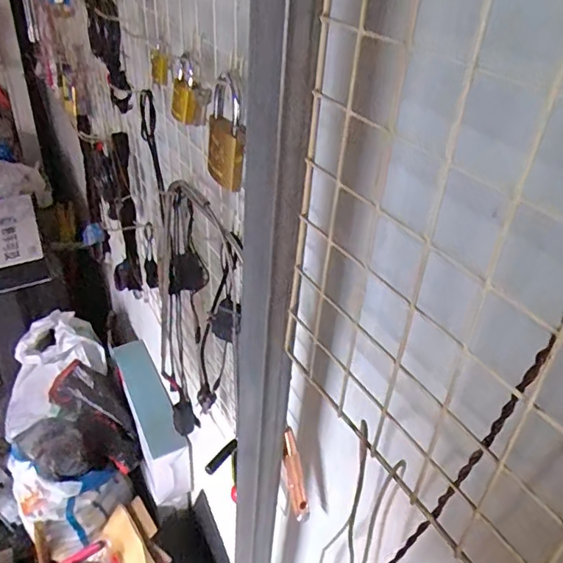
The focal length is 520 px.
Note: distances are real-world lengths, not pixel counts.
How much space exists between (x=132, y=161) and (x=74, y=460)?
743 mm

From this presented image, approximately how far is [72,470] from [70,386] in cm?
22.5

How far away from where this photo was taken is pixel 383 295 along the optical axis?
0.450 m

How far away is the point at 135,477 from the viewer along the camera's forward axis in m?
1.264

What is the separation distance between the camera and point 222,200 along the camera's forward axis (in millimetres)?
594

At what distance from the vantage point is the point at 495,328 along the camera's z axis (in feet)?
1.205

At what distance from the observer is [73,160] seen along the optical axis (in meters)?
1.661

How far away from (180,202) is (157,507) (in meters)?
0.938

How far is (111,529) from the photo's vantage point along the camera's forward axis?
1256 millimetres

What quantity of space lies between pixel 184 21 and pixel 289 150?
0.796ft

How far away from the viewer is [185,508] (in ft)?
4.257

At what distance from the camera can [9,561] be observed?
4.185 ft

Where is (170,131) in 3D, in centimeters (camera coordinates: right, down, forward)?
(-14.3, -19.4, 67.0)

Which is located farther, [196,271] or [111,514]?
[111,514]

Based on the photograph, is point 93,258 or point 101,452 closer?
point 101,452

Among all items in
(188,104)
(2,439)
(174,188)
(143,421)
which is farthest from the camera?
(2,439)

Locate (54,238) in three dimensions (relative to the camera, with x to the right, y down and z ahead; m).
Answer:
(-0.756, -0.142, 1.719)

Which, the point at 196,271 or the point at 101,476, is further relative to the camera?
the point at 101,476

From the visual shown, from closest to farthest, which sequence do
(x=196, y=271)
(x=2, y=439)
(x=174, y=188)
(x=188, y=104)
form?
(x=188, y=104), (x=174, y=188), (x=196, y=271), (x=2, y=439)

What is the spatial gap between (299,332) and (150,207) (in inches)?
20.02

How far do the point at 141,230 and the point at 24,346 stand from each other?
673 mm

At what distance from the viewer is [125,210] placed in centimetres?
94.8

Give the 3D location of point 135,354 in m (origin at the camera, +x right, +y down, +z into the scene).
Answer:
(-0.395, 0.197, 1.406)
